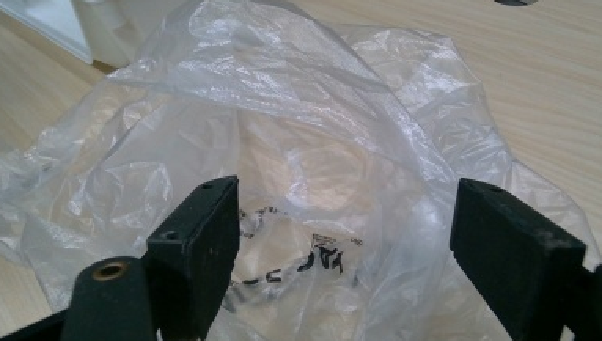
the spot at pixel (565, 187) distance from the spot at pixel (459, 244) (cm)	17.0
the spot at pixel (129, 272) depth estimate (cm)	6.3
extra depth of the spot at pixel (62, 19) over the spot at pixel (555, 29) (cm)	11.9
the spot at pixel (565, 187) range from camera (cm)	21.0
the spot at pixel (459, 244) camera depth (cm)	9.4
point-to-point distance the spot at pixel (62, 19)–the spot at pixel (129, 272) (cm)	48.3
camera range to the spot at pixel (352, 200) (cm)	21.6
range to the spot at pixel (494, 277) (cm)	7.9
